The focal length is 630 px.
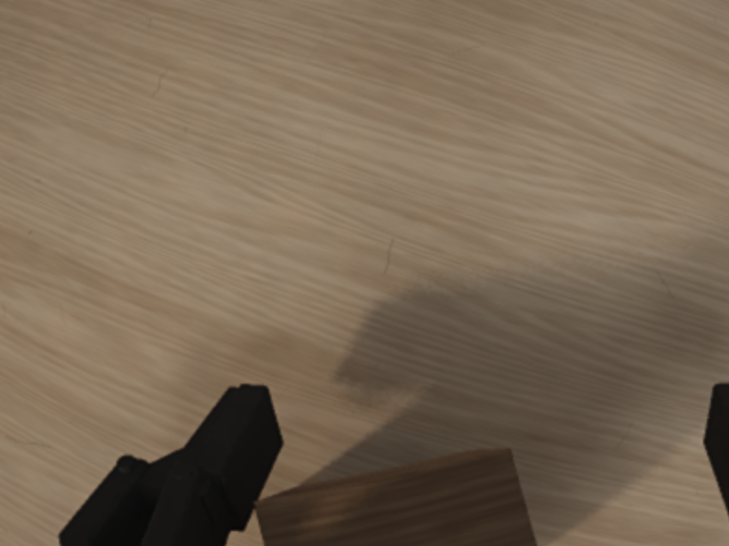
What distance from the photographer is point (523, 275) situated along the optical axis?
19.5cm

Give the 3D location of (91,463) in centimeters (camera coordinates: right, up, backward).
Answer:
(-8.8, -5.9, -18.2)

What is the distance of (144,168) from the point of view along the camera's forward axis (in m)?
0.209

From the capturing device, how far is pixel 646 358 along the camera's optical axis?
186 millimetres

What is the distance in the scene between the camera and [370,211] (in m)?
0.203

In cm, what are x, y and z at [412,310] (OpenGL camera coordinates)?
(1.5, -1.2, -19.3)

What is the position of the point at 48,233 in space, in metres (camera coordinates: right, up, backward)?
(-0.111, 0.011, -0.203)

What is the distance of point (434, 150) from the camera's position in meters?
0.208

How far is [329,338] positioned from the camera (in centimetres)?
19.1

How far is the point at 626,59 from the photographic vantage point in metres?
0.219

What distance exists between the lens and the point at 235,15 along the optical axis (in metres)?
0.226

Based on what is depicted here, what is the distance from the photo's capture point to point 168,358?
0.626 ft
